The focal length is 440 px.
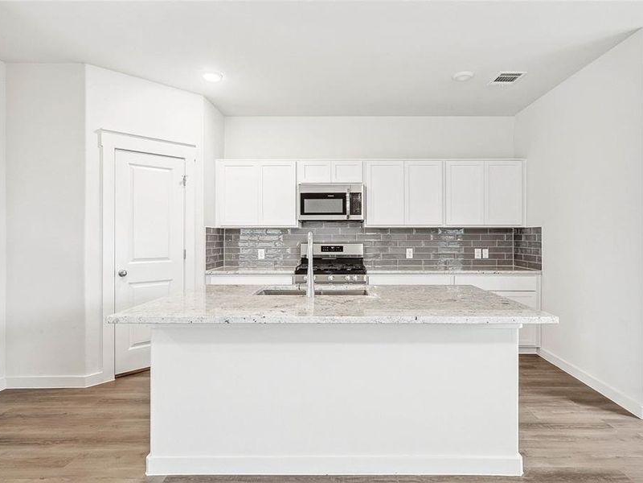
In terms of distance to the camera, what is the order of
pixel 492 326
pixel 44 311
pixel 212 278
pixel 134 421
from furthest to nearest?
pixel 212 278
pixel 44 311
pixel 134 421
pixel 492 326

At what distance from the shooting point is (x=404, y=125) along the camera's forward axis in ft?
17.4

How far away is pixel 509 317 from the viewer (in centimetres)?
201

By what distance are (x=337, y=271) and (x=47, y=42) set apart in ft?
10.6

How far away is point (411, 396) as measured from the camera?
2290mm

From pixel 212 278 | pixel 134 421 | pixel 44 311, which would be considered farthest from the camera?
pixel 212 278

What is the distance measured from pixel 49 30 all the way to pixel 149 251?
193 centimetres

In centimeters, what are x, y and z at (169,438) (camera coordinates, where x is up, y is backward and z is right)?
(-104, -230, -80)

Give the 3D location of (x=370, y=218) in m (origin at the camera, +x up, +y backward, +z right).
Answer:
(0.26, -4.97, 0.56)

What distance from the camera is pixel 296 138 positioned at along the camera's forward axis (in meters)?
5.31

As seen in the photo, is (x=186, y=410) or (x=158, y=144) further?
(x=158, y=144)

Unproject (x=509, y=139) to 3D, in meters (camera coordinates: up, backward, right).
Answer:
(1.25, -5.34, 2.31)

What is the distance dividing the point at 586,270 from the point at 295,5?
314 cm

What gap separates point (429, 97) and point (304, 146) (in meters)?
1.59

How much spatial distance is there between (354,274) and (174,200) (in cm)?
200

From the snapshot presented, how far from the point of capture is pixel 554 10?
2.78 meters

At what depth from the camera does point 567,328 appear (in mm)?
4043

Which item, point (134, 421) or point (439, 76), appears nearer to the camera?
point (134, 421)

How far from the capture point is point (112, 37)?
127 inches

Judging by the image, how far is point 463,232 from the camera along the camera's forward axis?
5282mm

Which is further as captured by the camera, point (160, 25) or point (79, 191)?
point (79, 191)

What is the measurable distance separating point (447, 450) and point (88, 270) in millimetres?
3134

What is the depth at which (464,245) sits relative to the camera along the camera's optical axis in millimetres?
5293
